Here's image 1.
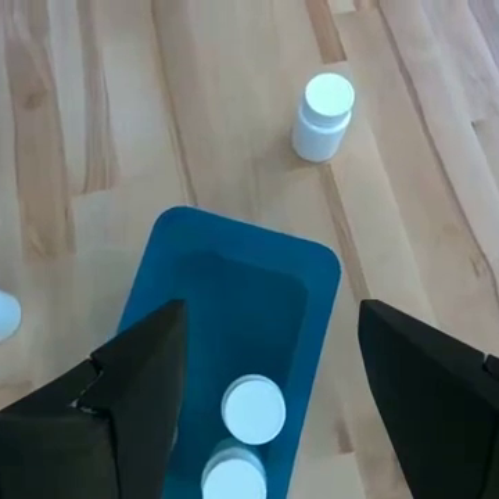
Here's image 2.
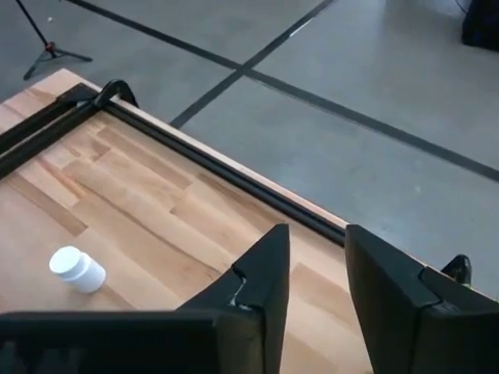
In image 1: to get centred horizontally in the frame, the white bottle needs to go left.
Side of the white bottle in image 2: left.
